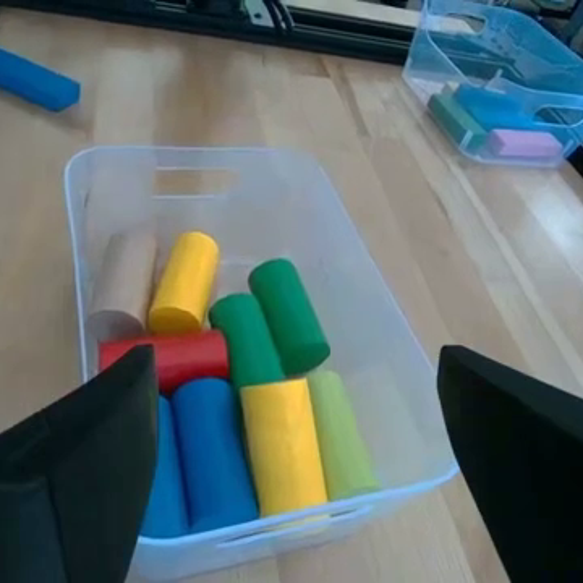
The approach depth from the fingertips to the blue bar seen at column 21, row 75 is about 35.7 cm.
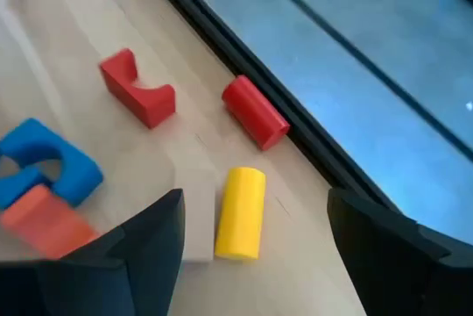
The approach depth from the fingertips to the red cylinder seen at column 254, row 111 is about 13.8 cm.
